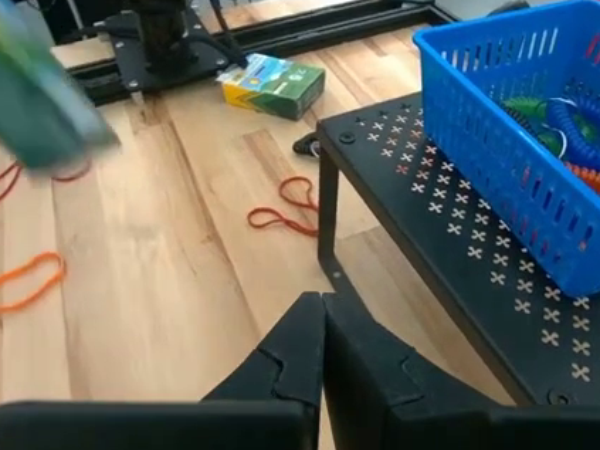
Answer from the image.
Operator: Could you tell me how long the box near [277, 87] is in the real world? A rough figure will do. Tell me briefly.
Robot: around 12 centimeters
Operator: Of the two, the box near [277, 87] and the blue basket, which is closest to the camera? Tell me briefly.
Robot: The blue basket is closer to the camera.
Operator: Distance, the blue basket near [569, 50] to the box near [277, 87]? A rough figure will do. Tell me briefly.
Robot: Best guess: 31 centimeters.
